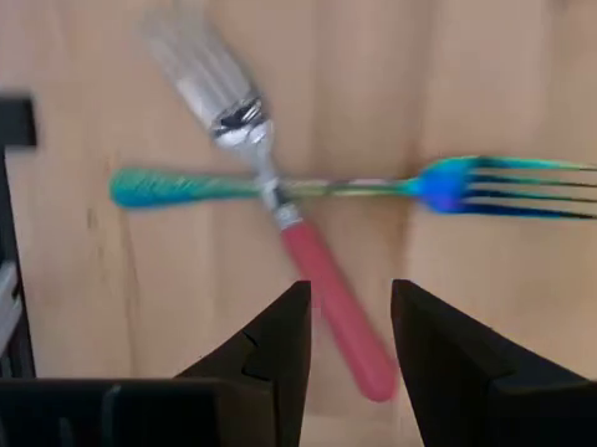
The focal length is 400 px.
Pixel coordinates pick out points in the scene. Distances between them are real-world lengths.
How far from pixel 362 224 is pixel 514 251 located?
0.066 meters

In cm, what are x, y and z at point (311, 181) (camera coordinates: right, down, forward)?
(0.6, -1.8, 17.7)

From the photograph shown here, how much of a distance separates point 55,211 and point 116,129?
2.09 inches

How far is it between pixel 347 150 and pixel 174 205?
0.083 metres

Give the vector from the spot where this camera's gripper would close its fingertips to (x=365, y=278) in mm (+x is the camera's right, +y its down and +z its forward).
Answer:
(15, 6, 74)

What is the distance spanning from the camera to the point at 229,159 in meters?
0.181

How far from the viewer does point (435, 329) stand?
0.245 feet

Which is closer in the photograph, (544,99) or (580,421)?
(580,421)

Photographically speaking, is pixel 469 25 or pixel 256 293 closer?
pixel 469 25

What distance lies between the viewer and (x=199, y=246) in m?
0.192

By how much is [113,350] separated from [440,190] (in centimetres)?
18.0

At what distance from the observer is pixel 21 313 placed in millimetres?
217

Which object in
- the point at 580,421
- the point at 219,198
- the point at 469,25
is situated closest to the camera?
the point at 580,421

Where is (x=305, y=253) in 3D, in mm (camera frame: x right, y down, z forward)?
(3, 14, 180)

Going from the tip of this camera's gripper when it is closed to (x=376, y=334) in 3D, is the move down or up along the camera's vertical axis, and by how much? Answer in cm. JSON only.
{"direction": "down", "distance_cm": 3.3}

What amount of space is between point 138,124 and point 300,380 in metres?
0.146

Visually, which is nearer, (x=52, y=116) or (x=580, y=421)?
(x=580, y=421)

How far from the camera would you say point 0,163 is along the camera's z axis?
195 mm

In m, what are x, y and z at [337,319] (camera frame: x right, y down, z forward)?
(0.018, 0.044, 0.184)

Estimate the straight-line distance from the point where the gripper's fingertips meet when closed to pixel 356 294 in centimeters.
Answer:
7.8

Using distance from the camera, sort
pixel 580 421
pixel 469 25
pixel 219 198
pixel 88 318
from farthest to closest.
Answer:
pixel 88 318 > pixel 219 198 > pixel 469 25 > pixel 580 421

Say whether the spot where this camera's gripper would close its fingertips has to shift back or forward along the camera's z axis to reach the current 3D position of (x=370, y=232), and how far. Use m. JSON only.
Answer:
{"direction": "forward", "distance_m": 0.069}

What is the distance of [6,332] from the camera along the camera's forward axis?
213 millimetres

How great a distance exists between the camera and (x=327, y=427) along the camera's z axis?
20.2 centimetres

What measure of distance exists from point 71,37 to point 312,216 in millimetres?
132

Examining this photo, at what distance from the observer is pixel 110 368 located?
0.215 meters

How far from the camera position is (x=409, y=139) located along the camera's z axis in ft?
0.546
